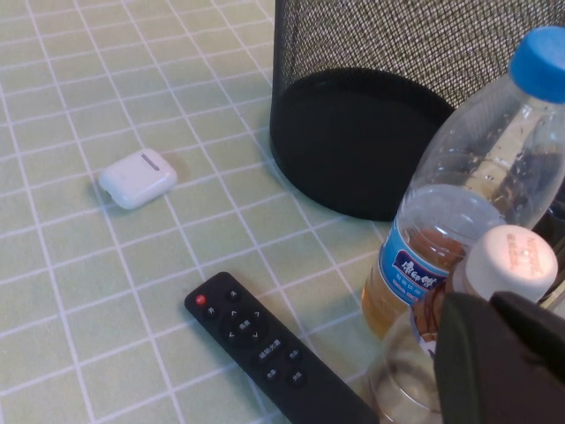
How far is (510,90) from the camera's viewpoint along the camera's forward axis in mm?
218

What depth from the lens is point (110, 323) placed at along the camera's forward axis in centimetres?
36.0

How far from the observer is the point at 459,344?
8.7cm

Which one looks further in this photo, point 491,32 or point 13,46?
point 13,46

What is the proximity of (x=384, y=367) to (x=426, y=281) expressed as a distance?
54mm

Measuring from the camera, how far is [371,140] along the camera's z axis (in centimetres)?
48.1

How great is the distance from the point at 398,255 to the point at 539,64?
0.426 ft

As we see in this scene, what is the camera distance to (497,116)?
0.226 meters

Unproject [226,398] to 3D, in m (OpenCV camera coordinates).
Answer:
(-0.033, 0.112, 0.335)

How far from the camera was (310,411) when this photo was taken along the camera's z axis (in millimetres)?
319

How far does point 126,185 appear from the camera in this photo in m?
0.410

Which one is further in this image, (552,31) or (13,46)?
(13,46)

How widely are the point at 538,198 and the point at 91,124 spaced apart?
372mm

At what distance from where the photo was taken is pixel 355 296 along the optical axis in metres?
0.389

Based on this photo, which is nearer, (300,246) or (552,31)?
(552,31)

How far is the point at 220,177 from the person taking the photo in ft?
1.473

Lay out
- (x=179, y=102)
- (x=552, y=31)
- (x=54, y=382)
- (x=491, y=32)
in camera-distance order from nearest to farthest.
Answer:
1. (x=552, y=31)
2. (x=54, y=382)
3. (x=491, y=32)
4. (x=179, y=102)

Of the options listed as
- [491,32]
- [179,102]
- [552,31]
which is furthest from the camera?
[179,102]

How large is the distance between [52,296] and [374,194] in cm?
25.4

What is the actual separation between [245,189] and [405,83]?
0.190 metres

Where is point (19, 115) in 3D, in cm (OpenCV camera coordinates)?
(-22.8, -9.2, 47.2)

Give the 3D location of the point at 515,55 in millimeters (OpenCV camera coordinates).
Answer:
(93, -65, 213)

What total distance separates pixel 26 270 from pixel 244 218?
162mm
